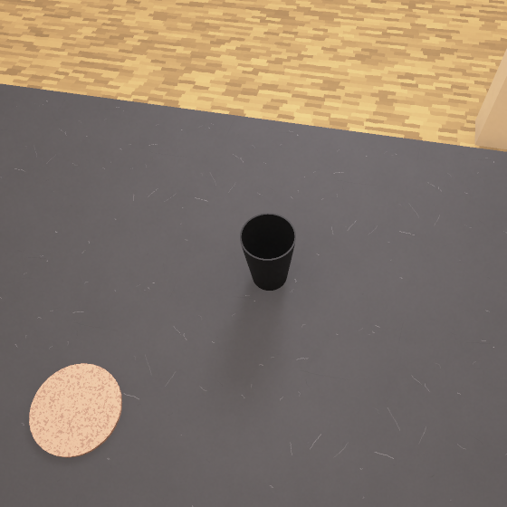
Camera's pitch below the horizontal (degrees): 59
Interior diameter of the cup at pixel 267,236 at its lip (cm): 5.1
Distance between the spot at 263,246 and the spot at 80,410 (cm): 24.2
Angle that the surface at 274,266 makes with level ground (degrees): 84
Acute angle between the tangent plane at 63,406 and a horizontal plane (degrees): 0
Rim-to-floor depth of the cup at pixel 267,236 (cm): 7.5
